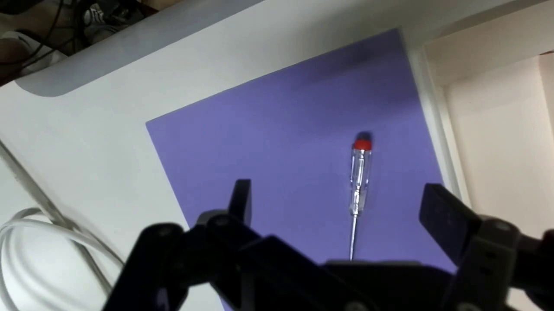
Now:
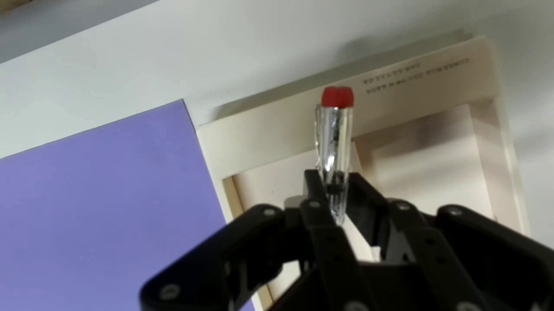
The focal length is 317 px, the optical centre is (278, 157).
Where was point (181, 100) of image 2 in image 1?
[396, 29]
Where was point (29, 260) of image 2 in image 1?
[262, 162]
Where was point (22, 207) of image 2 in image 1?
[260, 120]
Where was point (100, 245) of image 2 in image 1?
[318, 150]
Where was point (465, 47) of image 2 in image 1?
out of view
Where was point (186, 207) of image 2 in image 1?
[392, 118]
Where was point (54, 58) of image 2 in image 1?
out of view
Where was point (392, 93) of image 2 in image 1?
out of view
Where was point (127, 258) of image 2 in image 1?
[339, 160]
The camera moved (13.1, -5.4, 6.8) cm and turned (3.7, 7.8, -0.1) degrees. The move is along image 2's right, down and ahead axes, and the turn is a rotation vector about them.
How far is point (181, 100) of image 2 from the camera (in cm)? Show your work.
Same point in image 1: (396, 29)
Lens distortion: small
Without the rotation = (396, 29) rotated by (-3.7, -7.8, 0.1) degrees = (347, 57)
Parallax in x = 347 - 181 = 166 px
Pixels from centre = 347 - 278 = 69 px
Depth = (focal length * move right - pixels from centre * move ahead) / parallax = (317 * 13.1 - 69 * 6.8) / 166 = (4152.7 - 469.2) / 166 = 3683.5 / 166 = 22.2 cm
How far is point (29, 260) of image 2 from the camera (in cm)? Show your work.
Same point in image 1: (262, 162)
Lens distortion: small
Without the rotation = (262, 162) rotated by (-3.7, -7.8, 0.1) degrees = (218, 183)
Parallax in x = 218 - 29 = 189 px
Pixels from centre = 218 - 278 = -60 px
Depth = (focal length * move right - pixels from centre * move ahead) / parallax = (317 * 13.1 - (-60) * 6.8) / 189 = (4152.7 - (-408)) / 189 = 4560.7 / 189 = 24.1 cm
